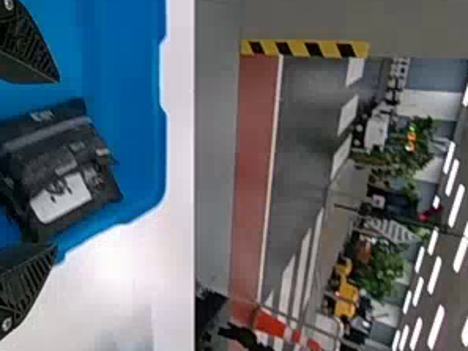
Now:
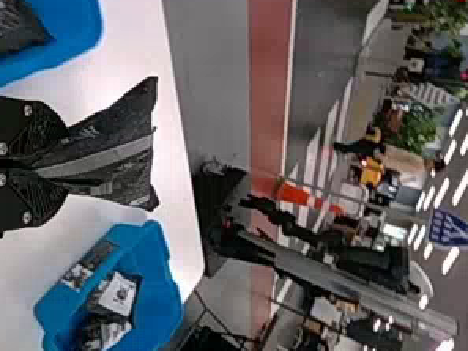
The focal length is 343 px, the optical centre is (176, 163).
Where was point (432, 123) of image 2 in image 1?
[399, 258]
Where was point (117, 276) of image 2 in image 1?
out of view
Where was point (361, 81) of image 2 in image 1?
[331, 212]
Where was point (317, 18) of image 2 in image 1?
[292, 154]
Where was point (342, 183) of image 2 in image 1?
[316, 314]
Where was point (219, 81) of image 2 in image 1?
[205, 204]
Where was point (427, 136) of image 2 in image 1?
[395, 271]
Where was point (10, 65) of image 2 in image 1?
[96, 223]
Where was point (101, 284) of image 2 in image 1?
out of view
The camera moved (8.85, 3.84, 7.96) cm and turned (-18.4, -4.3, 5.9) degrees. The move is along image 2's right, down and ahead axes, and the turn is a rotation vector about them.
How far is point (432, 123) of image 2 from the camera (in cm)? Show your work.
Same point in image 1: (399, 258)
Lens distortion: small
With the camera's turn undone = (399, 258) rotated by (18.4, 4.3, -5.9) degrees = (434, 122)
Shift in x = 434 - 432 = 2 px, too small to triangulate
Depth ≈ 1027.1 cm
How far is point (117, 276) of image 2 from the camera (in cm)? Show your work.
Same point in image 1: out of view, so can't triangulate
Depth ≈ 56.2 cm
